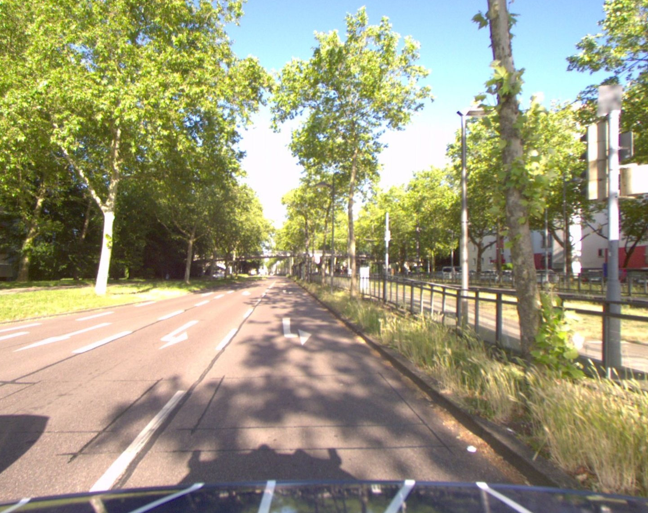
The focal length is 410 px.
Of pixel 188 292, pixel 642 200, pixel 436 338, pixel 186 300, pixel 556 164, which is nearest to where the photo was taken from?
pixel 556 164

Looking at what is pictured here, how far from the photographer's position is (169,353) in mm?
8326

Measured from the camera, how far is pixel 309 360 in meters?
7.64

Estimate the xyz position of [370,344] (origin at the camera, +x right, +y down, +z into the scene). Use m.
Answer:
(0.84, 1.78, 8.35)

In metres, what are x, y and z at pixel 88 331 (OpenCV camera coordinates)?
(-7.38, 2.30, 11.72)

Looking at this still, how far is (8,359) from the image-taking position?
7.74m

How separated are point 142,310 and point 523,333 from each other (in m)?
16.9

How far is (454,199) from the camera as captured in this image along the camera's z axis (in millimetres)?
41668

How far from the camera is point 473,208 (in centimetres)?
3732

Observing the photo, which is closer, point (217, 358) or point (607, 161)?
point (607, 161)

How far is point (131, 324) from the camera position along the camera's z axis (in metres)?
13.1

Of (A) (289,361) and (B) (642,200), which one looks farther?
(A) (289,361)

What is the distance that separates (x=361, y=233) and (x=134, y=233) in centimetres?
3810

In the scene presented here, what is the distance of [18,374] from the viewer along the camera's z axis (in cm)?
655

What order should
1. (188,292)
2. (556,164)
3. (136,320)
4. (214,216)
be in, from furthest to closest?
(214,216)
(188,292)
(136,320)
(556,164)

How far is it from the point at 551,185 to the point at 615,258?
2165mm

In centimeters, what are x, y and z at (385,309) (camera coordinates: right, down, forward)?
(177, 167, 1318)

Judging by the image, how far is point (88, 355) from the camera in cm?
818

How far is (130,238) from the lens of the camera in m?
43.5

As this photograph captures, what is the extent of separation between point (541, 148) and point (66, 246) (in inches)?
1562

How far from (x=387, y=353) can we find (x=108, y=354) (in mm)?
5931

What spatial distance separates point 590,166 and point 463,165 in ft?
7.43
